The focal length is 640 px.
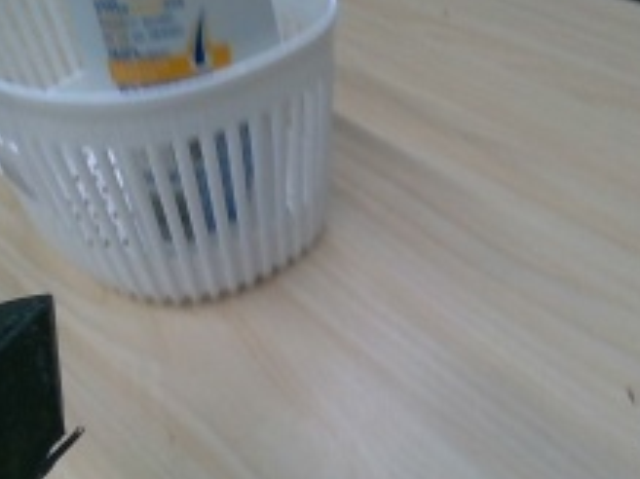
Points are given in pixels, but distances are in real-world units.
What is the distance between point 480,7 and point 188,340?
0.958 feet

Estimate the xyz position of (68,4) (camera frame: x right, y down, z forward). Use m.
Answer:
(-0.070, -0.065, 0.176)

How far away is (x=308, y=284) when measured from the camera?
10.19 inches

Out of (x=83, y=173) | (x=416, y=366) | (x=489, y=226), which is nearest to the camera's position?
(x=83, y=173)

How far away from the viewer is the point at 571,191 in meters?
0.293

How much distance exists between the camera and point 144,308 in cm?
25.3

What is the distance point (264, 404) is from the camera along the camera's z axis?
22.3 cm

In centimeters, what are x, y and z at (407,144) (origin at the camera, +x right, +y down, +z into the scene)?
(4.3, -4.6, 31.8)

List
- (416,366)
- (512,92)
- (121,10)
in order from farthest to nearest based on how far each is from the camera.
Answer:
1. (512,92)
2. (416,366)
3. (121,10)

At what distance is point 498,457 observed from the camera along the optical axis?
20.8 cm

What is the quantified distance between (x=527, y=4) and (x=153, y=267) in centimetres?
30.4

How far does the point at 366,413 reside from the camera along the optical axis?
0.220 meters

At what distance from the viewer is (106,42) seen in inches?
7.00

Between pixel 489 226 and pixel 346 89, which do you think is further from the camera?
pixel 346 89

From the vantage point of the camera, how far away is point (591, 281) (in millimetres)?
257

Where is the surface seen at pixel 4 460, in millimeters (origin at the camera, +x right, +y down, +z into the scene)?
(-36, 25, 70)

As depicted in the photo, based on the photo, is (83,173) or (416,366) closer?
(83,173)

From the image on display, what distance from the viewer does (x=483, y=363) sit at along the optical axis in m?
0.232

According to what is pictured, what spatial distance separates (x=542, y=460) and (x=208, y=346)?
12.3 centimetres

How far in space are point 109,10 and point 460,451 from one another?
172 mm

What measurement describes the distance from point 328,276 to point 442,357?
0.189 feet

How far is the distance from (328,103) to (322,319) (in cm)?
8.2
